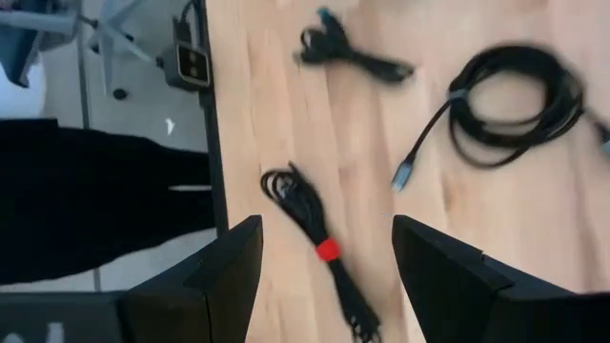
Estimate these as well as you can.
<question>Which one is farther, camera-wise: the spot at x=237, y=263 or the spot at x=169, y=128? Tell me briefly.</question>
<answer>The spot at x=169, y=128 is more distant.</answer>
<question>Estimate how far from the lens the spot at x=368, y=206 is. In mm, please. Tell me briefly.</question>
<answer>It's about 298 mm away.</answer>
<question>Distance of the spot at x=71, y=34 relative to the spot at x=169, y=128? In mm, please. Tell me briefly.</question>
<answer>That's roughly 546 mm.</answer>
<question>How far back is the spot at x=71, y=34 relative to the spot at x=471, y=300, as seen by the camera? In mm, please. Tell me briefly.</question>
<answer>The spot at x=71, y=34 is 1211 mm farther back.</answer>
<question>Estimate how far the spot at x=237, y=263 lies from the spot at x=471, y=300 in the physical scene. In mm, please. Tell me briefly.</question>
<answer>The distance is about 53 mm.</answer>
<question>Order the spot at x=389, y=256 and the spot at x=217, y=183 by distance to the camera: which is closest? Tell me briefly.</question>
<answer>The spot at x=389, y=256 is nearer the lens.</answer>
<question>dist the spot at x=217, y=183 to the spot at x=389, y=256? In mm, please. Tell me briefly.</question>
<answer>~220 mm</answer>
